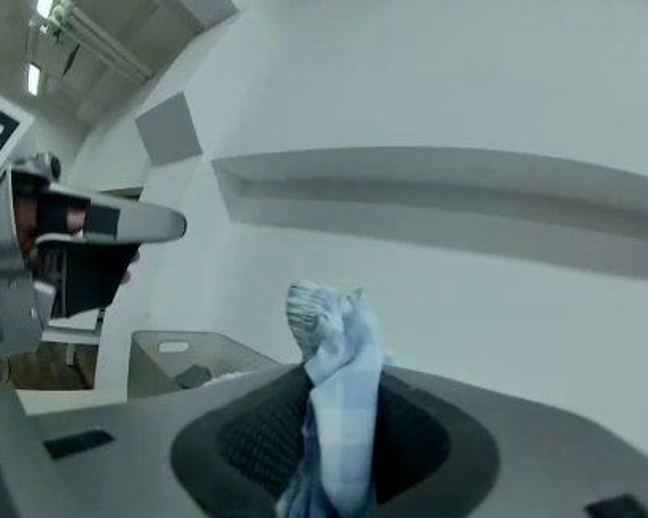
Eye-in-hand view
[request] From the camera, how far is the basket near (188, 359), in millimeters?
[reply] Somewhere near 518mm.
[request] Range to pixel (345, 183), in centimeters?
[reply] Around 62.5cm.
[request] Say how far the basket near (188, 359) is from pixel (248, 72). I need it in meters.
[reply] About 0.925m, straight-line.
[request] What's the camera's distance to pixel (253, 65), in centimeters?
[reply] 71.3cm from the camera.
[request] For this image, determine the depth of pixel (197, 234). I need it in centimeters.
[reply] Roughly 68.4cm.
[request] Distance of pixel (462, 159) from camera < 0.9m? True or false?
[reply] true
